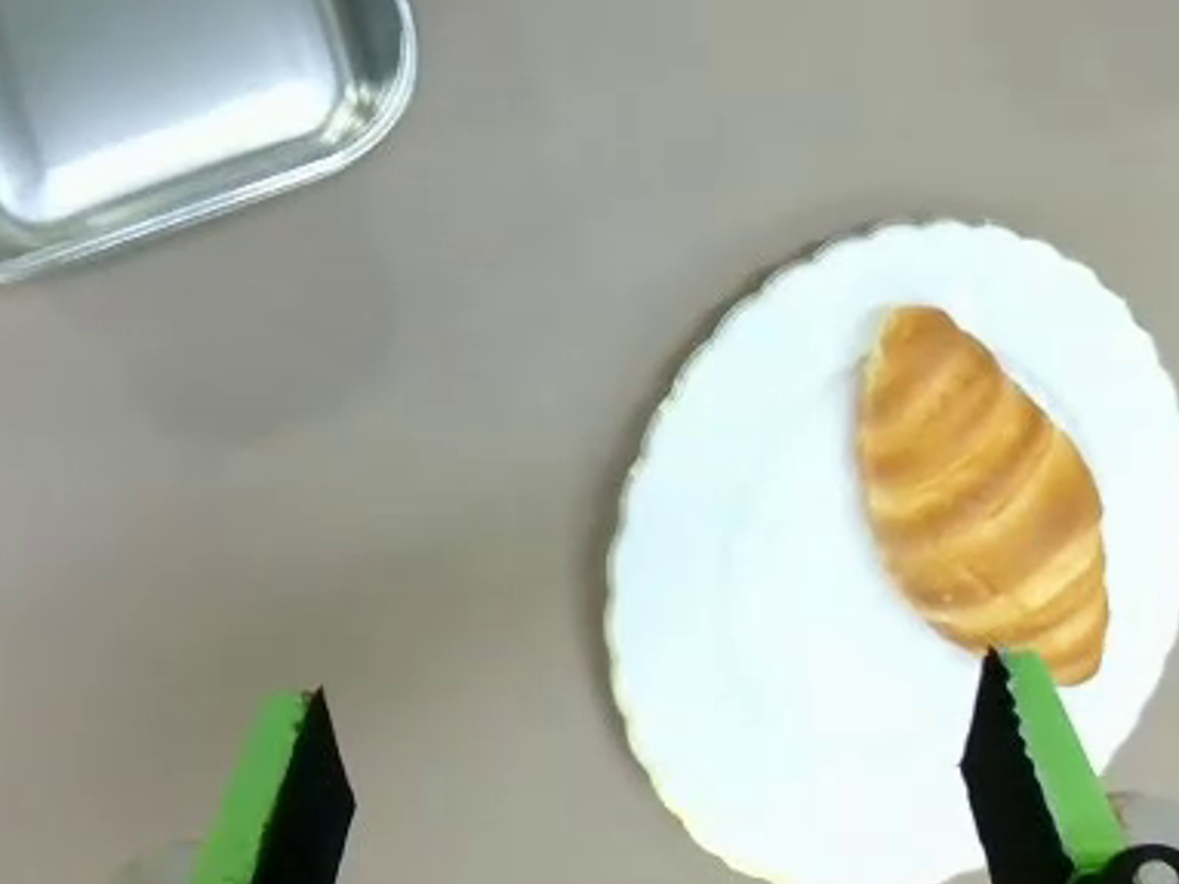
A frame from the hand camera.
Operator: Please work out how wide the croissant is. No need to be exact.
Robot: Around 7 cm.
